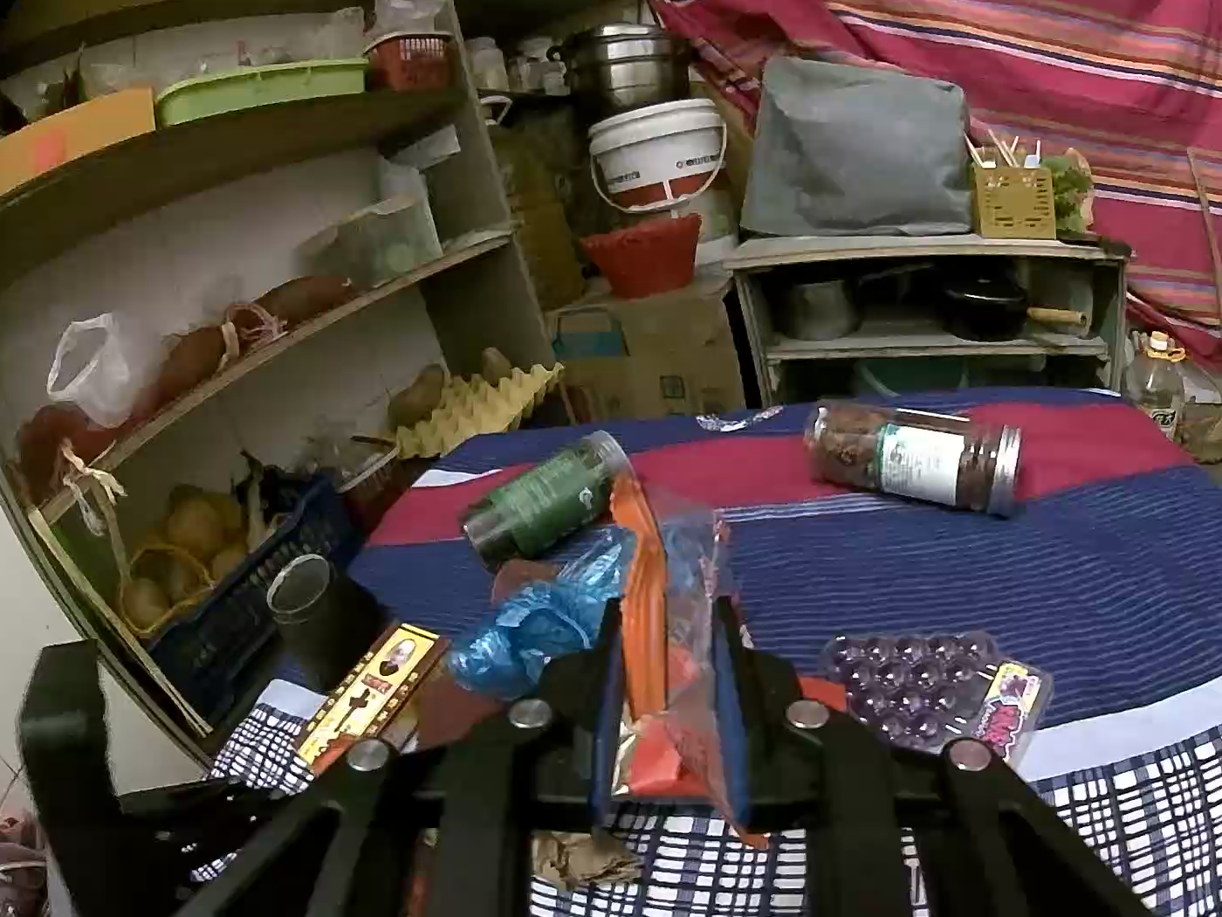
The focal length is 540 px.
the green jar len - 5.1 inches
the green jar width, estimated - 2.2 inches
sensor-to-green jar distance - 14.7 inches
